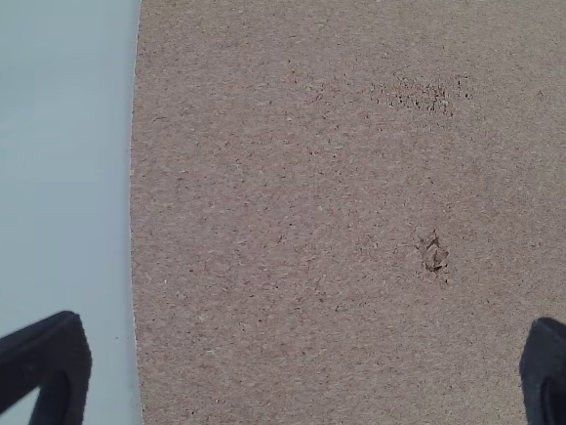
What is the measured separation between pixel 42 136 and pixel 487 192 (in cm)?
19.6

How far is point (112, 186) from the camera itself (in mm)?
209

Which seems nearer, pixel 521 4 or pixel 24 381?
pixel 24 381

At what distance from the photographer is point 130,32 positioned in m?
0.22

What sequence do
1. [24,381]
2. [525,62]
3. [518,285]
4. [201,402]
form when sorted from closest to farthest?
[24,381] → [201,402] → [518,285] → [525,62]

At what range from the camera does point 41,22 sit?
22.3 centimetres

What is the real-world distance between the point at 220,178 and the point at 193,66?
2.04 inches

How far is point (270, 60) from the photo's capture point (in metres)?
0.23

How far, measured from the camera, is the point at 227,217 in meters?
0.21

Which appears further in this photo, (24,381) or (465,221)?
(465,221)

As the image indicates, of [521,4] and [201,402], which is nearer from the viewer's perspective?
[201,402]

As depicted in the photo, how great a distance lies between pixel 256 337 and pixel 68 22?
16.9cm

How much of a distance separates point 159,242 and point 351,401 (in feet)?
0.32

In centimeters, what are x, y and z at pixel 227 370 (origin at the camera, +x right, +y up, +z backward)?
(-2.1, -6.0, -19.6)

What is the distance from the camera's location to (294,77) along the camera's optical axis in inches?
8.82

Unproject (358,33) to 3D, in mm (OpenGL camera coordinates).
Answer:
(34, 81, -232)

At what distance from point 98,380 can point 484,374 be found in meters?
0.16

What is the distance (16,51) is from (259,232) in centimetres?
14.9

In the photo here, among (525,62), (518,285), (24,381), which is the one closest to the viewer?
(24,381)

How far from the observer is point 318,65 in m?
0.23

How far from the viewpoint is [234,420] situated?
19.2 centimetres

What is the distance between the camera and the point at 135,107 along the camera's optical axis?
0.708 feet

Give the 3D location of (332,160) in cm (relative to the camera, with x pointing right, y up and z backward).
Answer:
(2.0, 2.1, -21.7)
